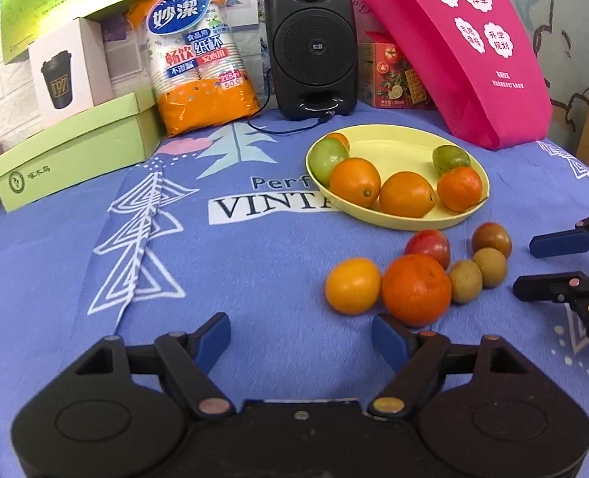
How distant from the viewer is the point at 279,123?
0.398 metres

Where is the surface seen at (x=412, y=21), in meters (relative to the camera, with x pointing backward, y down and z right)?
(-0.316, -0.313, 0.166)

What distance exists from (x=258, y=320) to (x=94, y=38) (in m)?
0.473

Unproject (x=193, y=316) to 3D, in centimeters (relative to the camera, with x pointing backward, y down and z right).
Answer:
(-16.5, 4.5, -6.0)

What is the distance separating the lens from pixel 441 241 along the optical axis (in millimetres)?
172

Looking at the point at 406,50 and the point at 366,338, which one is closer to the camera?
the point at 366,338

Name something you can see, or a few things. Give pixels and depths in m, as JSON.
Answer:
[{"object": "black speaker", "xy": [313, 51], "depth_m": 0.351}, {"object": "red apple", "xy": [428, 245], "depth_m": 0.172}, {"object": "green shoebox", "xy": [73, 147], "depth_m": 0.299}, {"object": "green mango", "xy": [327, 159], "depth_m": 0.261}, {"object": "red snack box", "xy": [393, 75], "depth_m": 0.402}, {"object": "yellow plate", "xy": [405, 151], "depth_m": 0.324}]

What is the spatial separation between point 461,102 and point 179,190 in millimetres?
365

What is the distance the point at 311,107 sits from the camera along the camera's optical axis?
0.407 meters

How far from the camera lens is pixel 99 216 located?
255 mm

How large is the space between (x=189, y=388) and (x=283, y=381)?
0.078 meters

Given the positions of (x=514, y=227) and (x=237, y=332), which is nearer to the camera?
(x=237, y=332)

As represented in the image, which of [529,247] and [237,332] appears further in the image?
[529,247]

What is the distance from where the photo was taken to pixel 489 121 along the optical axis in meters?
0.299

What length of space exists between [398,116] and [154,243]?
365 mm

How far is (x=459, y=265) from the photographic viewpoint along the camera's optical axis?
0.161 m

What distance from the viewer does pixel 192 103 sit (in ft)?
1.232

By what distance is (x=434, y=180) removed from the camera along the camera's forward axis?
27.3 cm
